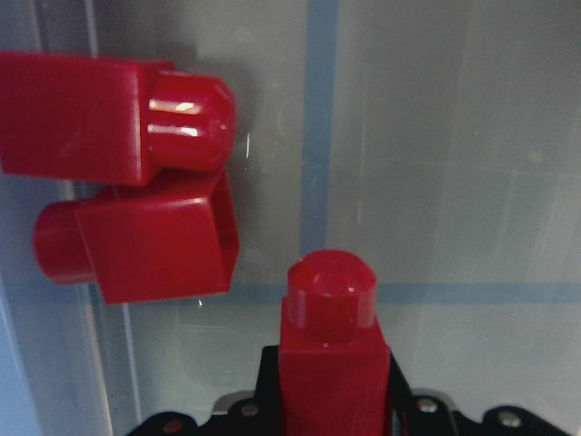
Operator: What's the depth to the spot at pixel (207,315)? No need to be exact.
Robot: Maybe 17 centimetres.
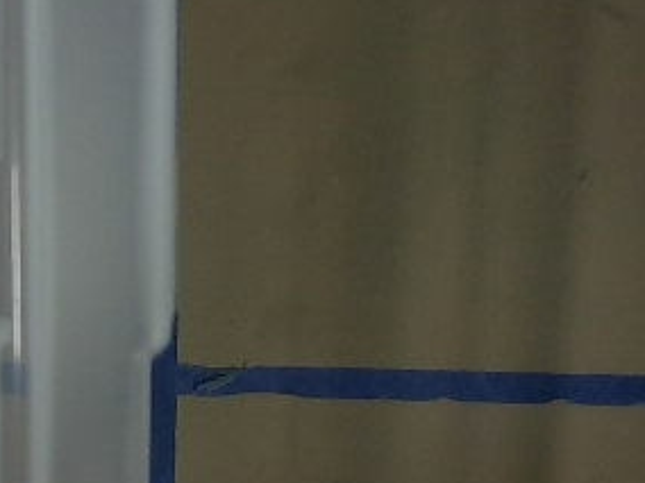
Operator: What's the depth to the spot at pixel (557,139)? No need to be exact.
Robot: Maybe 32 centimetres.
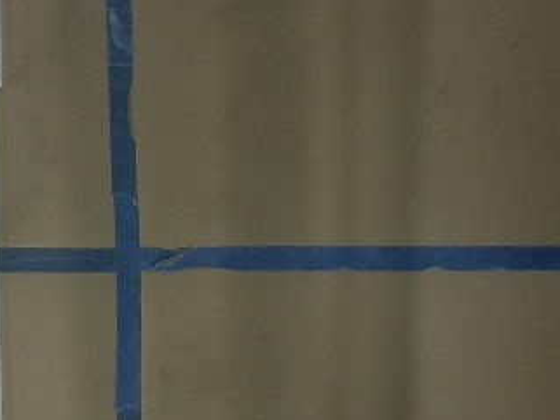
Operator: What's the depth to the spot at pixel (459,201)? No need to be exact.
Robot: Maybe 32 centimetres.
